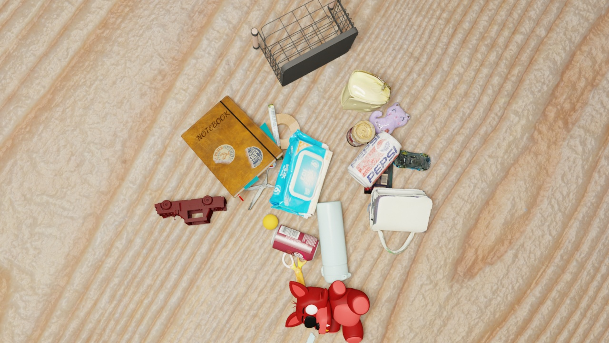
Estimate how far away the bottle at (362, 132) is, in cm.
112.0
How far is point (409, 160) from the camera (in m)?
1.148
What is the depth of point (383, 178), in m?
1.155
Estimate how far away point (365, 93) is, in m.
1.080
